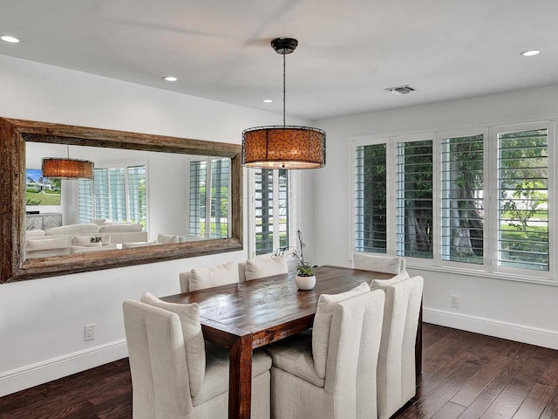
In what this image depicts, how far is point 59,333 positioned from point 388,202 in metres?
3.78

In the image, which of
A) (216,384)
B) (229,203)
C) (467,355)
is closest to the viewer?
(216,384)

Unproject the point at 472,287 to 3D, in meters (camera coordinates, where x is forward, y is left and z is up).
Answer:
(4.46, -2.13, -0.86)

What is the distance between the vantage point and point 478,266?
441 cm

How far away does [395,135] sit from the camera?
502cm

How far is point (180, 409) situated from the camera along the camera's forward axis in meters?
2.09

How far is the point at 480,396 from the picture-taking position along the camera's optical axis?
3.02 meters

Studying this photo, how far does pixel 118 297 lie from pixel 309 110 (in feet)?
10.2

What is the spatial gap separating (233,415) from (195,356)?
359 millimetres

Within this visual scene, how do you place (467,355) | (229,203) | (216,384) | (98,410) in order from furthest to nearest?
1. (229,203)
2. (467,355)
3. (98,410)
4. (216,384)

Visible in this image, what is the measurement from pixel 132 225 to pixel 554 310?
4.22m

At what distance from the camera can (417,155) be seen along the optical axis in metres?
4.84

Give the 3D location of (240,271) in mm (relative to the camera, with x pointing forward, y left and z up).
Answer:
(3658, 350, -554)

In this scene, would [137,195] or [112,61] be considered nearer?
[112,61]

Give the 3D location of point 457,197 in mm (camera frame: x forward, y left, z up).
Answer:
(4531, -1991, 131)

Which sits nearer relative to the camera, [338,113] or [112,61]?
[112,61]

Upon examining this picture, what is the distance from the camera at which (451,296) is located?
4.61m

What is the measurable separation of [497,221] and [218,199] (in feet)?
9.94

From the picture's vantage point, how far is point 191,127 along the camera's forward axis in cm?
429

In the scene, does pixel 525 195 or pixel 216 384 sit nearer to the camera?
pixel 216 384

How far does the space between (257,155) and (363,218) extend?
10.1 feet

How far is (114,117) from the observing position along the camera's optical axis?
3.65 meters

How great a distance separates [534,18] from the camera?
2432 mm
